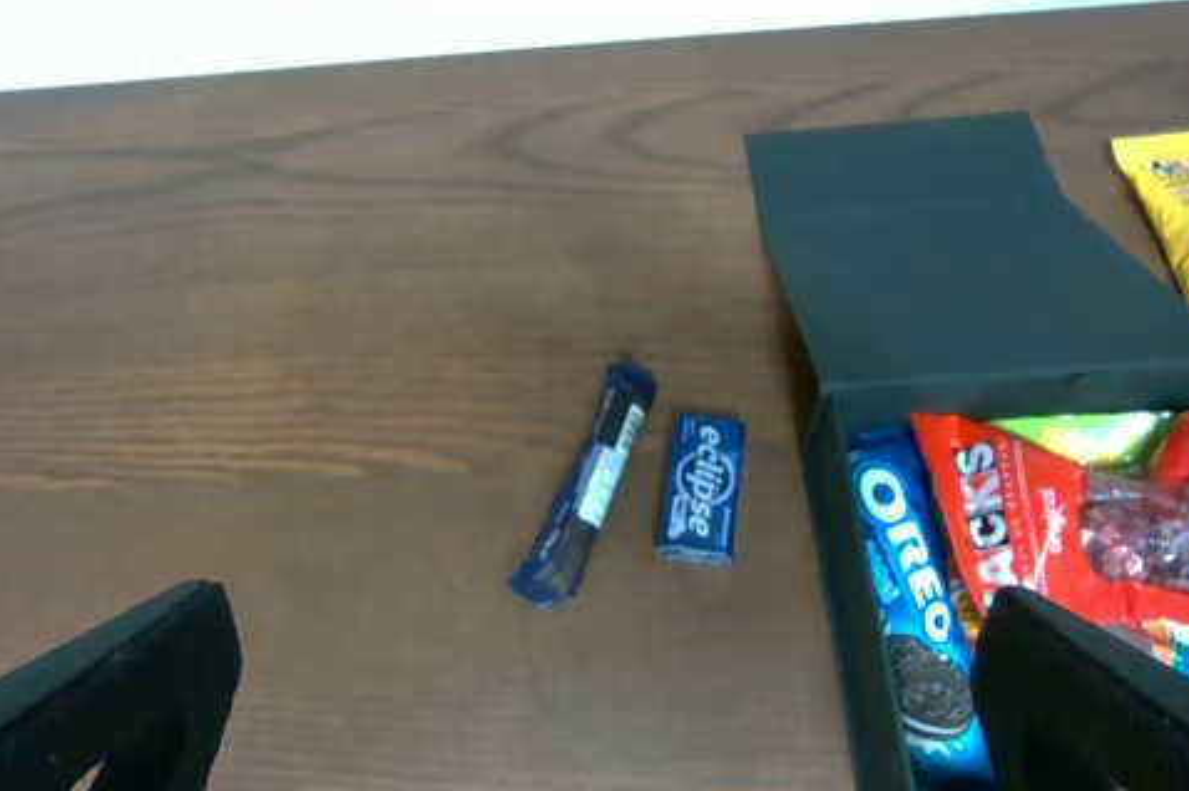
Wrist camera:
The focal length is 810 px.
The blue Eclipse gum box located at x=710, y=434 is the target. Which way does the blue Oreo packet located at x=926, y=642 have to move in the image to reach it, right or left? Answer in JSON. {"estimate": "left"}
Which way in the image, up or down, should the robot move the blue Oreo packet to put it at the blue Eclipse gum box located at x=710, y=434? Answer in JSON. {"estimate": "up"}
Is the blue Eclipse gum box located at x=710, y=434 broader than 20 millimetres? Answer in JSON. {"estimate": true}
